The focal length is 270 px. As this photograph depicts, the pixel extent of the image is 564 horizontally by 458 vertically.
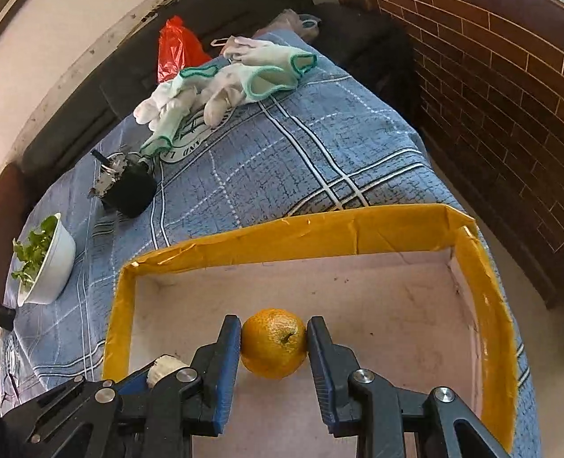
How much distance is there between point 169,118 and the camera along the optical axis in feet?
1.029

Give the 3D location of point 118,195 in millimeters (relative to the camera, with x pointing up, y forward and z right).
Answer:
(40, 256, -175)

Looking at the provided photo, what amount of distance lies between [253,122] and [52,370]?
386 mm

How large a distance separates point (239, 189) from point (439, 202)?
0.490 ft

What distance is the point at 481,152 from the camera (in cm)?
66.6

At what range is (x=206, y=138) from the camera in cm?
28.5

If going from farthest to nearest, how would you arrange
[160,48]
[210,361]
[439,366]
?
[160,48] → [439,366] → [210,361]

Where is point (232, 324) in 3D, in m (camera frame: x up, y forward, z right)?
(-0.039, 0.108, -0.020)

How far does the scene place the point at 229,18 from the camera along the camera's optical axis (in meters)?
0.946

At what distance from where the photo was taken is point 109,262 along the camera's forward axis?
262 millimetres

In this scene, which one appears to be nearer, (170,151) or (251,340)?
(251,340)

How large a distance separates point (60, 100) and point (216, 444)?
5.982 ft

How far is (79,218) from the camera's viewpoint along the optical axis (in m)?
0.355

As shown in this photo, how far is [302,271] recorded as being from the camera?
0.507 feet

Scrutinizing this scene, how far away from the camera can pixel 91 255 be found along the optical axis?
28.5cm

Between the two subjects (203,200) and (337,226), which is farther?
(203,200)

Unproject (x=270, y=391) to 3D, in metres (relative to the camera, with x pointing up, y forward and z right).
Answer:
(-0.092, 0.135, -0.006)

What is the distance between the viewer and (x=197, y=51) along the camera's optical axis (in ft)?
2.278

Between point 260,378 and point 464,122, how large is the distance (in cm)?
90.8

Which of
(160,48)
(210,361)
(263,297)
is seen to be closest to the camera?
(210,361)

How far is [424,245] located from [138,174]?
27.9 cm

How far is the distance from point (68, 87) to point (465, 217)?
180.9 centimetres

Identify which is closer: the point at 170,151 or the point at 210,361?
the point at 210,361
